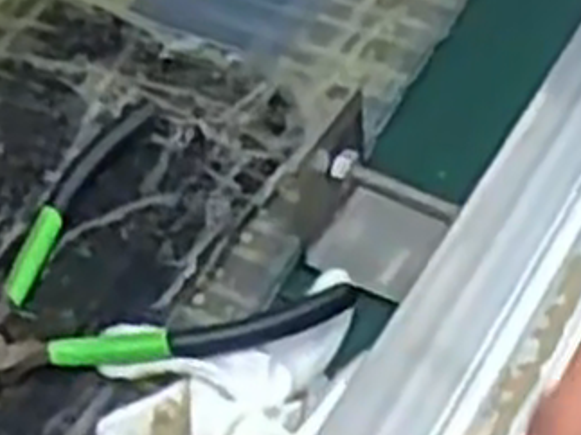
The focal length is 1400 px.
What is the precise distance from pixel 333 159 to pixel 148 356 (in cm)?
10.3

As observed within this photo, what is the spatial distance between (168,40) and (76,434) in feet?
0.64

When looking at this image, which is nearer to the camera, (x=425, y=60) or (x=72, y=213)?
(x=72, y=213)

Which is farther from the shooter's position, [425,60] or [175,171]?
[425,60]

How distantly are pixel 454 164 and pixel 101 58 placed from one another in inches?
5.87

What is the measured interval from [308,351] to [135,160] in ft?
0.35

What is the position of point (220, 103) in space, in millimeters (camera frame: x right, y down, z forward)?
(-28, -45, 553)

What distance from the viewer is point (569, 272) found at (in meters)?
0.45

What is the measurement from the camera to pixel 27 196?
0.52 m

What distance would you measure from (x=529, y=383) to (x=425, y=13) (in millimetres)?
227

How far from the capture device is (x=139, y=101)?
55.2cm

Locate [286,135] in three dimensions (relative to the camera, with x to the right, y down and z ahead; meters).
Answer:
(-0.001, -0.031, 0.539)

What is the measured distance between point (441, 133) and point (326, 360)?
12.9 cm

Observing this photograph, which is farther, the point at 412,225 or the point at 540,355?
the point at 412,225

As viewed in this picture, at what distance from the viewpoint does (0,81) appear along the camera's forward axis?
1.844 ft

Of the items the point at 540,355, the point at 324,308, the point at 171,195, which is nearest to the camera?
the point at 540,355

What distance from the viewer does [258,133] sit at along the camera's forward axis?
54.1cm

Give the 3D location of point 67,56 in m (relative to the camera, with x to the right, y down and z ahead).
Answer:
(-0.090, -0.065, 0.571)

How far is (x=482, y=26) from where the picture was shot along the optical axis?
0.61m

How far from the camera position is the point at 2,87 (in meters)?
0.56

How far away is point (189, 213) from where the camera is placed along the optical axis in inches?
20.38

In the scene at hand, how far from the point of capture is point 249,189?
1.720ft

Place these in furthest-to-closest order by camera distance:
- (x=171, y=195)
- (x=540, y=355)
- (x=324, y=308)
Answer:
(x=171, y=195) → (x=324, y=308) → (x=540, y=355)
